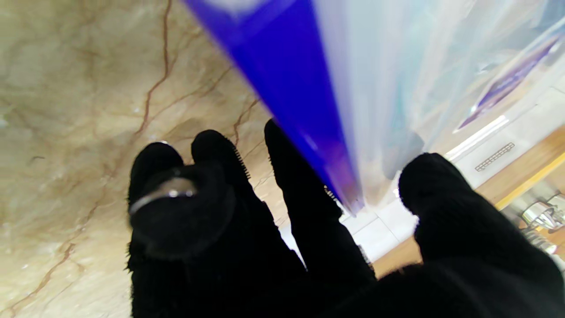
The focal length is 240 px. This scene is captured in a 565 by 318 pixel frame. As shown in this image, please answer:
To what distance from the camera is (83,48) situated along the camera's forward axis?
7.6 cm

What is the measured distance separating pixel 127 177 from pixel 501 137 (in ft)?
1.766

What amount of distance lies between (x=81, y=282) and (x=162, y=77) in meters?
0.200

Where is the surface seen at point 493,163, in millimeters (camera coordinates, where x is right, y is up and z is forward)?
(349, -9, 395)

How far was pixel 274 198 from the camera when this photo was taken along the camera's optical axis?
10.75 inches

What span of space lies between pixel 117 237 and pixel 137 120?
109 mm

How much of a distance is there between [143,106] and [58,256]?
5.07 inches

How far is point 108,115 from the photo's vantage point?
9.8 centimetres

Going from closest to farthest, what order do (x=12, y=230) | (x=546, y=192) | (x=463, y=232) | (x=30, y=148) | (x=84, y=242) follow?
(x=463, y=232)
(x=30, y=148)
(x=12, y=230)
(x=84, y=242)
(x=546, y=192)

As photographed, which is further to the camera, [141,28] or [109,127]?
[109,127]

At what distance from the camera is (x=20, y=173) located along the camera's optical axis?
0.317ft

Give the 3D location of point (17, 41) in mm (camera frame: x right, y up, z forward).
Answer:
(-75, 33, 66)

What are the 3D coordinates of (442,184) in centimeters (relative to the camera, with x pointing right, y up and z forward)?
(5.2, -0.8, 7.7)

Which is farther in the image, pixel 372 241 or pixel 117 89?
pixel 372 241

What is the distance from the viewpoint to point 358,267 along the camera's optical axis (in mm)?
94

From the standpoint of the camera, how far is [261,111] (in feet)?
0.480

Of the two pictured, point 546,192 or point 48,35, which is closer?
point 48,35

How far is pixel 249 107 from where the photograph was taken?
13.7 cm

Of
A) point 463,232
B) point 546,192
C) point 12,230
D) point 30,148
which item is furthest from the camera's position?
point 546,192

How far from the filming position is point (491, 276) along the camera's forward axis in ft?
0.162

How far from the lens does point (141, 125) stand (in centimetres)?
10.9

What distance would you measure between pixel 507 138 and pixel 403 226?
0.238 meters

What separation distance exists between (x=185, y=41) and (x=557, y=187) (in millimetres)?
523
